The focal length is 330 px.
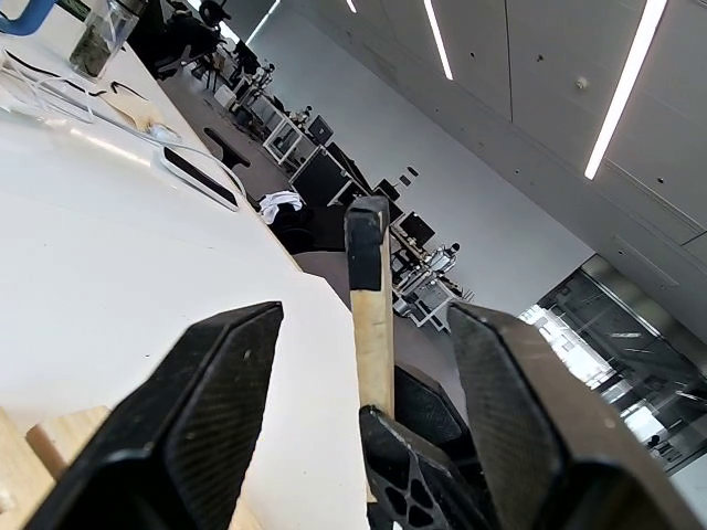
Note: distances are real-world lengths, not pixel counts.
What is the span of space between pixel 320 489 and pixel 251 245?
1.451 feet

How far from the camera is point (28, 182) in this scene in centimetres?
32.9

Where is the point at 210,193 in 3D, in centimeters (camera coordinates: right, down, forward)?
(-29.2, -18.6, 65.1)

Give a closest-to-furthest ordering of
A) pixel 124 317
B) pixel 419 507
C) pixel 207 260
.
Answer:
pixel 419 507, pixel 124 317, pixel 207 260

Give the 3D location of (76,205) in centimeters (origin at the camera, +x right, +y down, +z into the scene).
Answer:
(-30.4, -8.9, 35.9)

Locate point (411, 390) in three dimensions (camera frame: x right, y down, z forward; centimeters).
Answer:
(2.2, 4.5, 14.8)

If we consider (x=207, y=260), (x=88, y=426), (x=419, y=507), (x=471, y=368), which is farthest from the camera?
(x=207, y=260)

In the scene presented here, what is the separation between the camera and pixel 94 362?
0.814 ft

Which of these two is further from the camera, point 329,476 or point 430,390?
point 329,476

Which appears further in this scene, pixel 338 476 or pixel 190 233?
pixel 190 233

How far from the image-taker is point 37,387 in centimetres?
20.8

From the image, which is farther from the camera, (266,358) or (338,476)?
(338,476)

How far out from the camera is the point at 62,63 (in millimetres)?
594

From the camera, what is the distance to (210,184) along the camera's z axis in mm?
665

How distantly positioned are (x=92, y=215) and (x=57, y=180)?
55mm

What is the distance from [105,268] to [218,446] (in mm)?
345

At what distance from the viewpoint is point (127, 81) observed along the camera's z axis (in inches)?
31.40

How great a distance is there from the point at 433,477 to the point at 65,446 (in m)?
0.199

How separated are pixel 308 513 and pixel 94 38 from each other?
85.6 centimetres

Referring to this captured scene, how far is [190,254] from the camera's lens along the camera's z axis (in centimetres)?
45.2

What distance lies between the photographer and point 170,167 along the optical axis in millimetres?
597

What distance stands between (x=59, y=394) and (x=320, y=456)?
23.1 centimetres

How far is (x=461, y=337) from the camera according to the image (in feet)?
0.282
